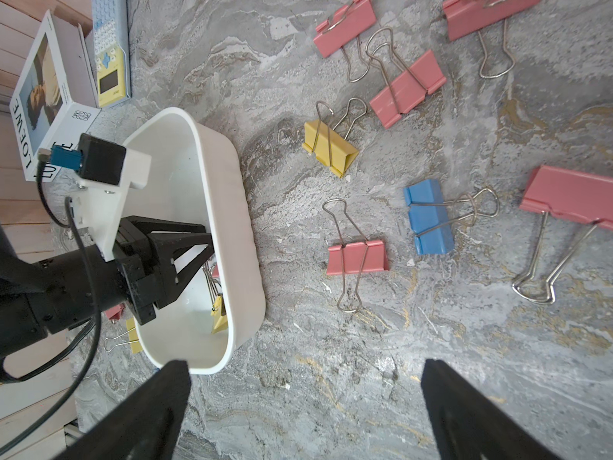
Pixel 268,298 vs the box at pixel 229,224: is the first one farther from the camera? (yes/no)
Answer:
Yes
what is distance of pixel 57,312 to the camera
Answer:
Maybe 19.9 cm.
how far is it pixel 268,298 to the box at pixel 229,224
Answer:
Around 9.3 cm.
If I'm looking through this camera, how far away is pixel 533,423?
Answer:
About 17.8 cm from the camera.
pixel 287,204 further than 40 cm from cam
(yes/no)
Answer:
No
